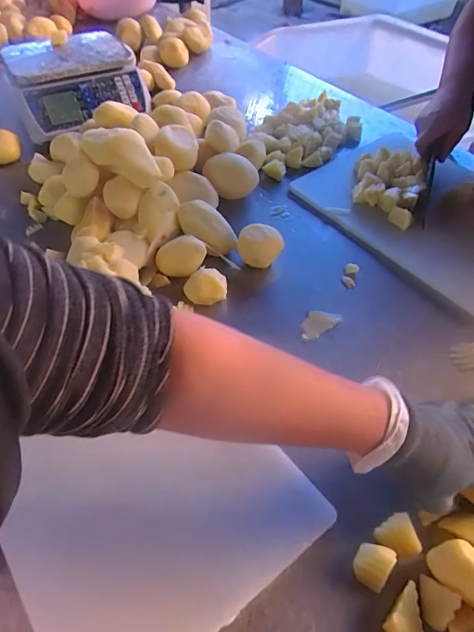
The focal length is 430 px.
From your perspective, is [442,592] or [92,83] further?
[92,83]

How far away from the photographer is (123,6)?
1.188m

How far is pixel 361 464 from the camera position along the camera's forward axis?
32.4 centimetres

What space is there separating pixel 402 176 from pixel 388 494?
0.484 m

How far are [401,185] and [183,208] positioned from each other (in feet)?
1.074

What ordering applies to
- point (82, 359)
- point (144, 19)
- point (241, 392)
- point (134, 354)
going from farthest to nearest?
point (144, 19), point (241, 392), point (134, 354), point (82, 359)

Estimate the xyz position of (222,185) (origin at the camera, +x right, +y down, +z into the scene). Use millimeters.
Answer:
(-23, -201, 662)

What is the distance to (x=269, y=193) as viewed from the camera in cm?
71.9

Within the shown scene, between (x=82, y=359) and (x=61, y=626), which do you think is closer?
(x=82, y=359)

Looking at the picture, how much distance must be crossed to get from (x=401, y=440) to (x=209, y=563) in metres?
0.189

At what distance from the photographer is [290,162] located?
74.2 cm

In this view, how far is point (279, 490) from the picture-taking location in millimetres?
386

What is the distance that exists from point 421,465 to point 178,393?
0.191m

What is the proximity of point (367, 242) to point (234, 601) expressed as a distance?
18.61 inches

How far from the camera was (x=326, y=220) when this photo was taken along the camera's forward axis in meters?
0.653

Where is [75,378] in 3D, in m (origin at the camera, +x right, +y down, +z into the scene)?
(-0.080, 0.031, 0.207)

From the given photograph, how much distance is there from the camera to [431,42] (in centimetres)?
136.3

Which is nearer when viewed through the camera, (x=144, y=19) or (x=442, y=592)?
(x=442, y=592)

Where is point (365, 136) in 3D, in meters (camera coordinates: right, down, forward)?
(0.235, -0.331, 0.811)

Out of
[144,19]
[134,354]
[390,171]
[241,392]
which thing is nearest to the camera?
[134,354]

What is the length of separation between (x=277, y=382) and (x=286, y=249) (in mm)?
365

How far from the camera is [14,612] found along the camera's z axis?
0.338 m

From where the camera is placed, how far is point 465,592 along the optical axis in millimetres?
327
